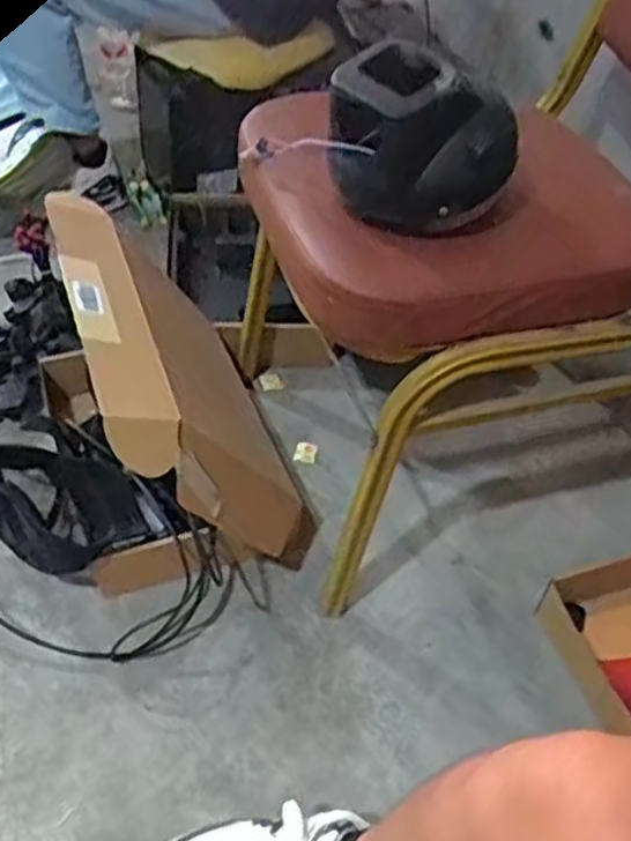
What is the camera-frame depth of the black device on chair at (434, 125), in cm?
74.4
